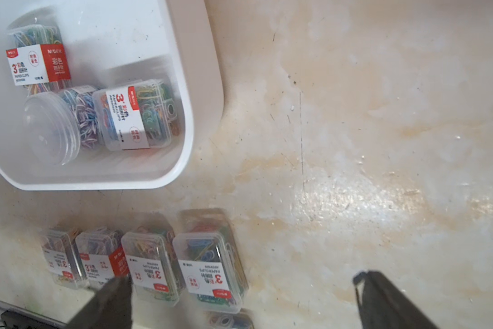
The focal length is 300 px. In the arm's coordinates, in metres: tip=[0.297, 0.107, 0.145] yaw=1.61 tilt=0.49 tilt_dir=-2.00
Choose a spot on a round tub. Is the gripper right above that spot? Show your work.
Round tub: pixel (54, 129)
Going straight down, the gripper lands at: (327, 157)
Error right in the picture: about -0.212 m
Error up in the picture: about 0.007 m
Picture right, in the arm's axes = (cos(yaw), sin(yaw)) = (cos(1.61), sin(1.61)) = (-0.039, 0.999)
Picture up, in the arm's axes = (-sin(yaw), cos(yaw)) = (-0.999, -0.039)
Move = error right * picture right + error up * picture up = -0.212 * (-0.039, 0.999) + 0.007 * (-0.999, -0.039) = (0.001, -0.212) m
New position = tip + move = (0.297, 0.107) + (0.001, -0.212) = (0.298, -0.105) m
Distance to move = sqrt(0.001^2 + (-0.212)^2) = 0.212 m
Lined up (within 0.02 m)? 0.212 >= 0.02, so no
